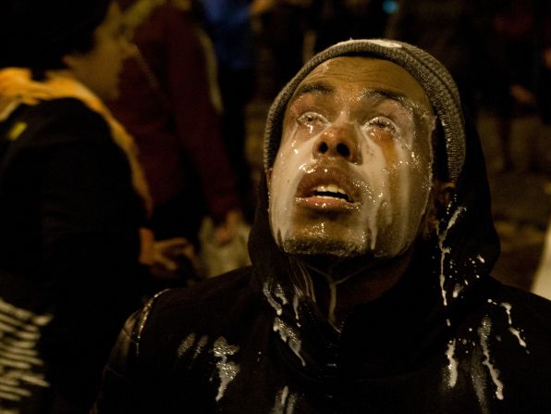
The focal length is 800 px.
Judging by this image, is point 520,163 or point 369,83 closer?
point 369,83

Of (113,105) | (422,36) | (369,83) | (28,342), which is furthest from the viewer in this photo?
(422,36)

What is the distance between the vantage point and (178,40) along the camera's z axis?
12.0 feet

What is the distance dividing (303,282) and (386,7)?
7.01 meters

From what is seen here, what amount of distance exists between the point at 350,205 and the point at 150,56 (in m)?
2.15

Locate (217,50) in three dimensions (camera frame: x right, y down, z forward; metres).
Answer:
(-0.41, -1.11, 5.73)

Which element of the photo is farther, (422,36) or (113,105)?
(422,36)

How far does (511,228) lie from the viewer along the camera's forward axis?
6.75 meters

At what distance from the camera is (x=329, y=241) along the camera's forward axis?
1.65 meters

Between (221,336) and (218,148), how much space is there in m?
2.03

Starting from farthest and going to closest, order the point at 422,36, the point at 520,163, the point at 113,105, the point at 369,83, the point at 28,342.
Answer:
1. the point at 520,163
2. the point at 422,36
3. the point at 113,105
4. the point at 28,342
5. the point at 369,83

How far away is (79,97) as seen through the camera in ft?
8.38

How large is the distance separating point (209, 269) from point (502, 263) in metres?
2.64

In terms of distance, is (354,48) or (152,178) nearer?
(354,48)

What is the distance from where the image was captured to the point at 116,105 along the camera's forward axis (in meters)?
3.57

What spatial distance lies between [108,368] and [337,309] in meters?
0.62

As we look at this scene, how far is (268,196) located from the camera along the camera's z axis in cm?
196

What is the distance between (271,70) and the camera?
12.4 m

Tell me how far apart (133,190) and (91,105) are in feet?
1.00

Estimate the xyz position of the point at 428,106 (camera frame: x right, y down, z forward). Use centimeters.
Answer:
(36, -23, 187)

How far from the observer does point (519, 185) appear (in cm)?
794

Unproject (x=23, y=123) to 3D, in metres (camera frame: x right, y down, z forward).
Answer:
(-0.75, -0.25, 2.39)

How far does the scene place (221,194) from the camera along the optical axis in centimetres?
386
